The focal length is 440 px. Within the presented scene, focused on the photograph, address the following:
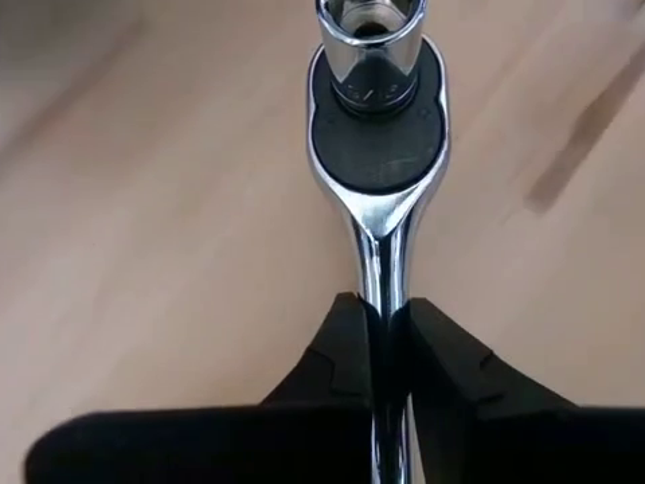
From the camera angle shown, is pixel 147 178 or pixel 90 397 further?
pixel 147 178

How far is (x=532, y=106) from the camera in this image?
17.1 cm

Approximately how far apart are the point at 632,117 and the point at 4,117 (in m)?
0.252

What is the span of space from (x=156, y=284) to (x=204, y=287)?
0.057 feet

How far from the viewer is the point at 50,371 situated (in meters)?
0.154

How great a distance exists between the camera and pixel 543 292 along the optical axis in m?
0.151

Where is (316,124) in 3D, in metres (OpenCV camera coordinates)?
(-0.001, -0.026, 0.097)

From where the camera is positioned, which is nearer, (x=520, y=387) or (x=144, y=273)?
(x=520, y=387)

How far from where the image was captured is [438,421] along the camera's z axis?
0.070 metres

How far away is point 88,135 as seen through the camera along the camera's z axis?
0.178 metres

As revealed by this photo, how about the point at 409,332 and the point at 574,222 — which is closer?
the point at 409,332

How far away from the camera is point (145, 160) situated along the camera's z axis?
17.3 centimetres

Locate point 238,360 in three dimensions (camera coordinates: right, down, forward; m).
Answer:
(-0.028, 0.041, 0.151)

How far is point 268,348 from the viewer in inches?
5.96

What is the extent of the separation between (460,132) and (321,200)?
0.202ft

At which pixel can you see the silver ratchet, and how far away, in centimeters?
(376, 162), 9.3 centimeters

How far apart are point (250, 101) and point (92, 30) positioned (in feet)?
0.254

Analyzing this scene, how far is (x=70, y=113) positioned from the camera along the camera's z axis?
181 millimetres
